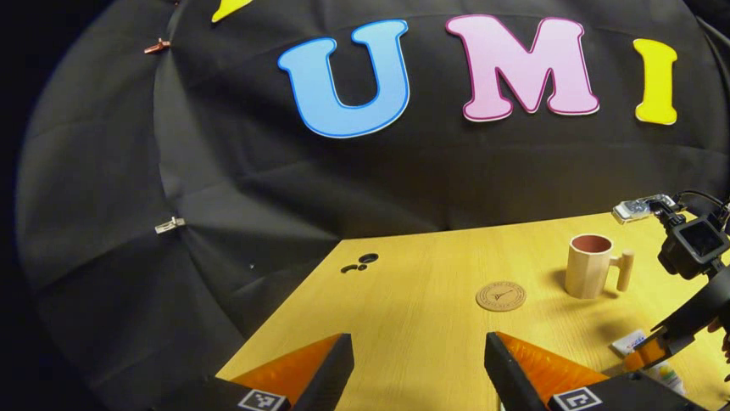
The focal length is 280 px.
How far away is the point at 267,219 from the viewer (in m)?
0.813

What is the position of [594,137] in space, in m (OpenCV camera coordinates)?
(0.582, -0.213, 0.497)

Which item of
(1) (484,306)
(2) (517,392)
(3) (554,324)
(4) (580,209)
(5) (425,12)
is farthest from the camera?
(4) (580,209)

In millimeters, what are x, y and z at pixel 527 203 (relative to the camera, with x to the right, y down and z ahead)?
(449, -10, 656)

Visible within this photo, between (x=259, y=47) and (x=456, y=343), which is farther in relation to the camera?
(x=259, y=47)

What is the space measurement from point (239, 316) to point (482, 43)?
3.604 ft

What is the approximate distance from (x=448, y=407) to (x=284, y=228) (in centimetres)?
72.0

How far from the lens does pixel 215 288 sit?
723mm

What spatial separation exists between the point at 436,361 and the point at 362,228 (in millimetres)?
563

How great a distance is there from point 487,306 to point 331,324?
0.283m

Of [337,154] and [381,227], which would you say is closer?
[337,154]

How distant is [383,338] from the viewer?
0.391 m

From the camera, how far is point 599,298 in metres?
0.307

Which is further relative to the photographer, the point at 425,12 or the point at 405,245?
the point at 405,245

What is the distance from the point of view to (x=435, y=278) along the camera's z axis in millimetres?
542

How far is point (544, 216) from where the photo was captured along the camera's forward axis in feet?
2.158

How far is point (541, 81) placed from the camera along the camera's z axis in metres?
0.484

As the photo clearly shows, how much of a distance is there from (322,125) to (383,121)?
0.524ft

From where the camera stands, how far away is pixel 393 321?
432 mm

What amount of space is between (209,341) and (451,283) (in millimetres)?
705

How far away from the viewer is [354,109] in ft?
2.082

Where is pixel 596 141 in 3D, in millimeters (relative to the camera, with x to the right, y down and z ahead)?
(590, -204, 498)

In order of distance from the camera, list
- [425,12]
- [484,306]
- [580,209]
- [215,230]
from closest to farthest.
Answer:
[484,306] < [425,12] < [580,209] < [215,230]
